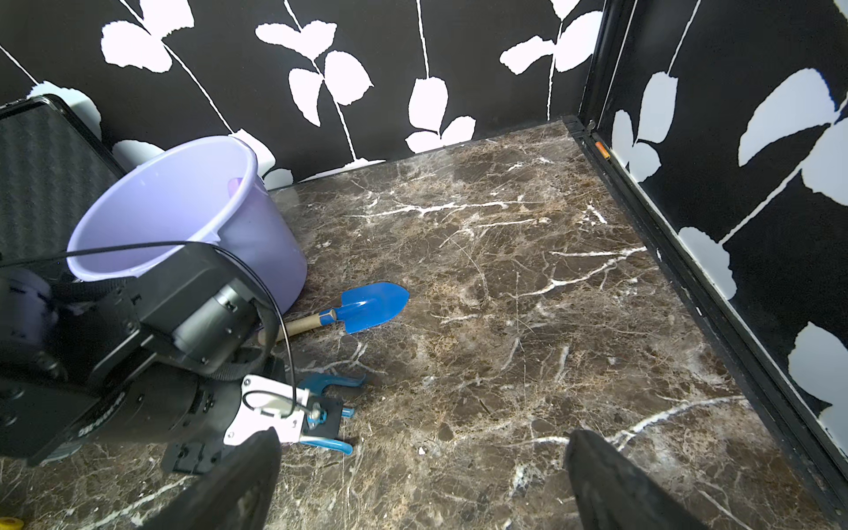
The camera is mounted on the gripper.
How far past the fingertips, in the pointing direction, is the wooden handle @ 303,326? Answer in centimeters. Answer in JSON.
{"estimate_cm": 26.6}
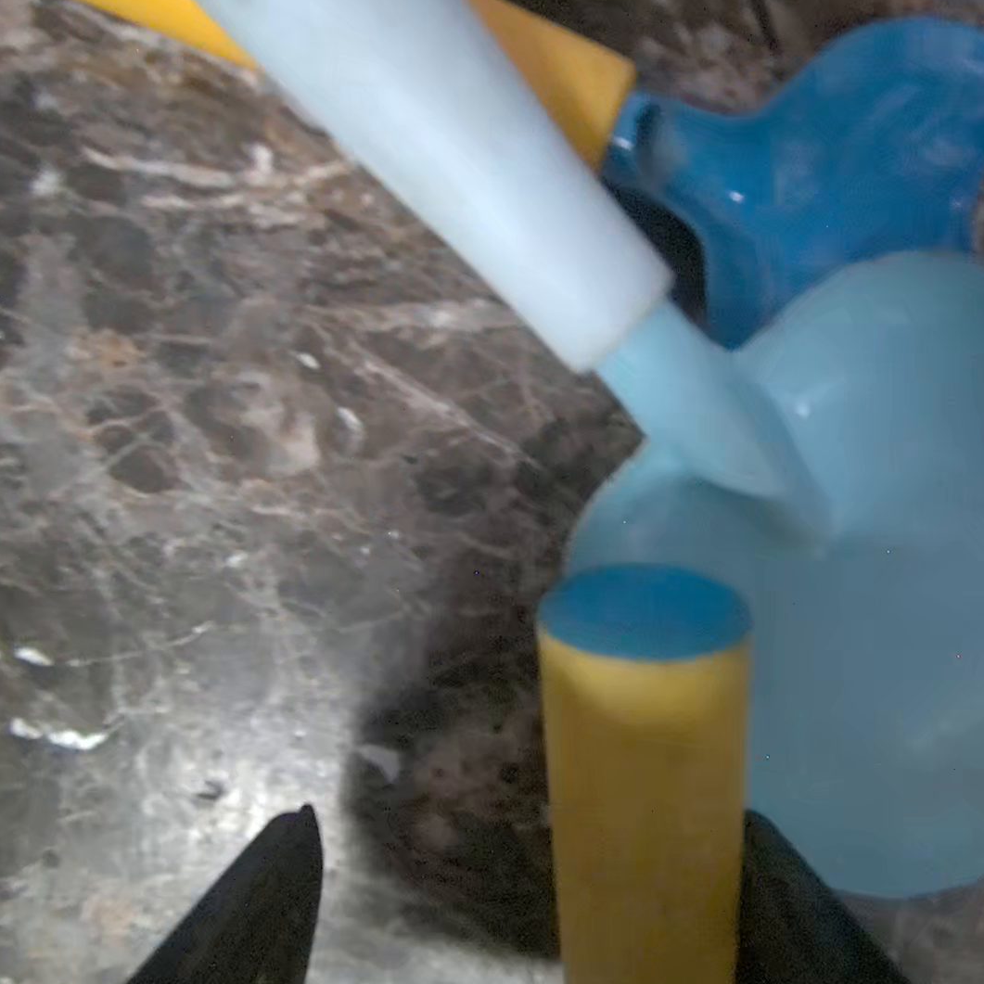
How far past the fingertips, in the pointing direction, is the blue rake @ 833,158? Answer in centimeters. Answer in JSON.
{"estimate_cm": 4.0}
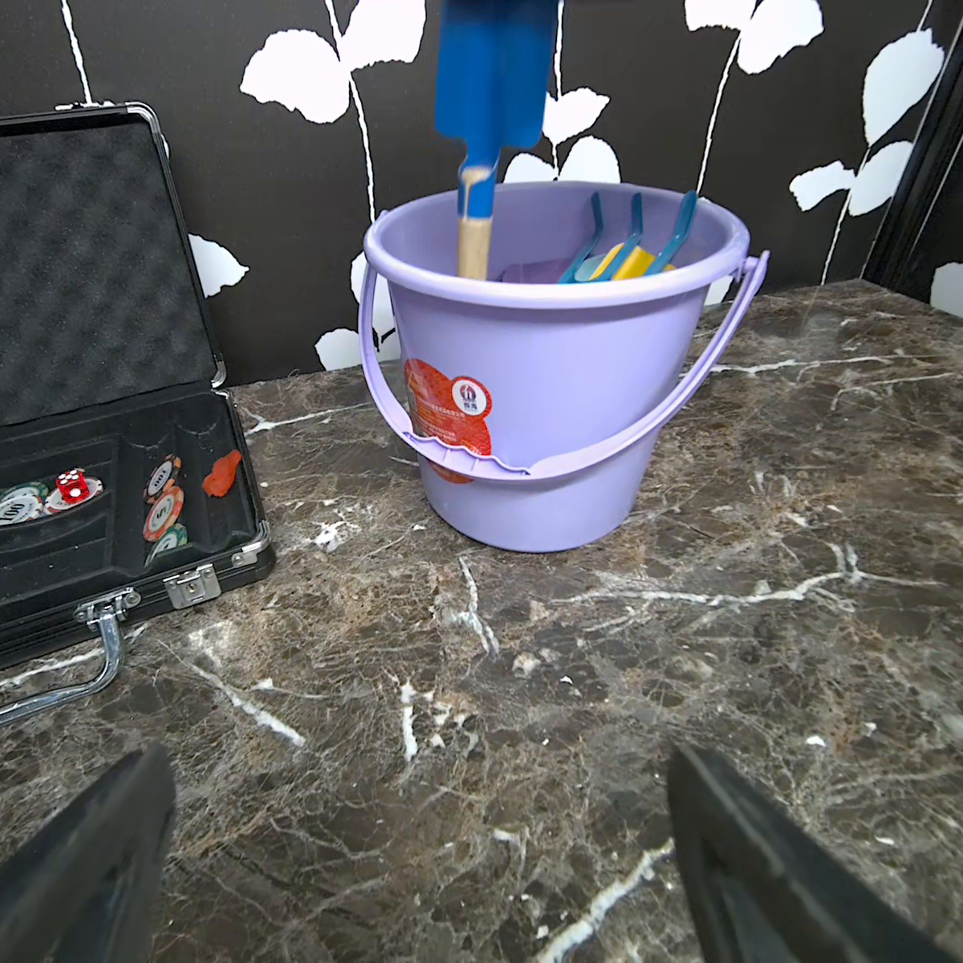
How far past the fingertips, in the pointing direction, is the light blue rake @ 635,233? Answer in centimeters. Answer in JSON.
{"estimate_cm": 32.8}
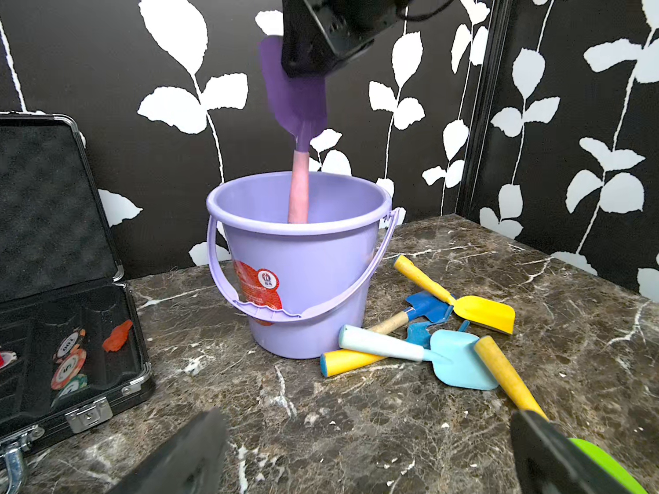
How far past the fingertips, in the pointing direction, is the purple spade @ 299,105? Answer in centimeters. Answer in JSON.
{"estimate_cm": 28.1}
